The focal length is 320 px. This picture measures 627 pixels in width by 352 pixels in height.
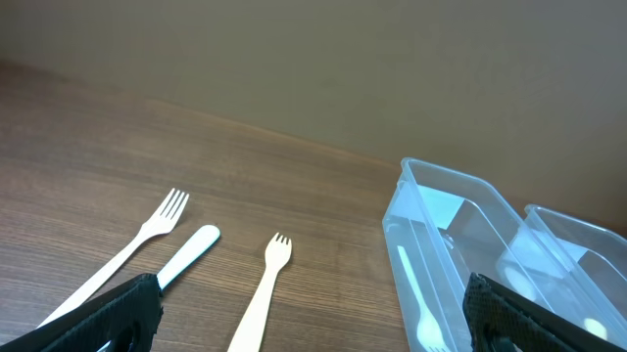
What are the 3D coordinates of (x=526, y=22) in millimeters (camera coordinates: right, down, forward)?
(349, -253, 515)

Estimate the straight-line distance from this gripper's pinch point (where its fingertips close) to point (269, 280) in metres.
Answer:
0.23

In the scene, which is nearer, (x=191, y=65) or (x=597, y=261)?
(x=597, y=261)

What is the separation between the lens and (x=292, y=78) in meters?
0.57

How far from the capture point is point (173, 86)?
22.85 inches

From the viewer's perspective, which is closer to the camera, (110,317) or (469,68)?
(110,317)

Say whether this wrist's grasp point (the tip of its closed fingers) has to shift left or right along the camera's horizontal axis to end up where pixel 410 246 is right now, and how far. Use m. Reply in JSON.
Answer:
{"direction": "right", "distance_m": 0.110}

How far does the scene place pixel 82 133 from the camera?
1.407 ft

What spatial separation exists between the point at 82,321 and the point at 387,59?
1.861 ft

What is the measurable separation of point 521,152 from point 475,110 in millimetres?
143

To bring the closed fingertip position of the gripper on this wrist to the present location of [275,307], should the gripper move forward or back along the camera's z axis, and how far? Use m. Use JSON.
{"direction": "forward", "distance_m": 0.192}

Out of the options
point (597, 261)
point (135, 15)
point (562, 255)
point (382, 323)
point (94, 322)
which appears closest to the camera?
point (94, 322)

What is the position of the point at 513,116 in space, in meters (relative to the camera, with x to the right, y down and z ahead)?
(0.379, -0.114, 0.598)

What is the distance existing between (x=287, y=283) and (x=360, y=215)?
0.17m

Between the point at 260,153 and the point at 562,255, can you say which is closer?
the point at 562,255

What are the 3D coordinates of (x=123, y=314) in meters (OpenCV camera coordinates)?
(-0.047, 0.034, 0.077)

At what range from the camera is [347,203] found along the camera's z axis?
472 mm

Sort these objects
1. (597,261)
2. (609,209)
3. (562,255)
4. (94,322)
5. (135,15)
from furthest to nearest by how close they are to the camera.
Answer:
(609,209)
(135,15)
(597,261)
(562,255)
(94,322)

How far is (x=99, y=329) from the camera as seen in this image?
0.07m

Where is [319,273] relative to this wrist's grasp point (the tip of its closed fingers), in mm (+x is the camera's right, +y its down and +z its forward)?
(8, 69, 244)

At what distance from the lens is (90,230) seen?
11.82 inches

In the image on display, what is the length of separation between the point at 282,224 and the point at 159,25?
0.41 m

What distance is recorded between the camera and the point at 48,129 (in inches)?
16.34

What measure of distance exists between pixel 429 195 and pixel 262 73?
353mm

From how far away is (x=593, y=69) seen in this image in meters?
0.55

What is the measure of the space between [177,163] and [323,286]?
259mm

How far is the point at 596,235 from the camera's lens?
40.4 cm
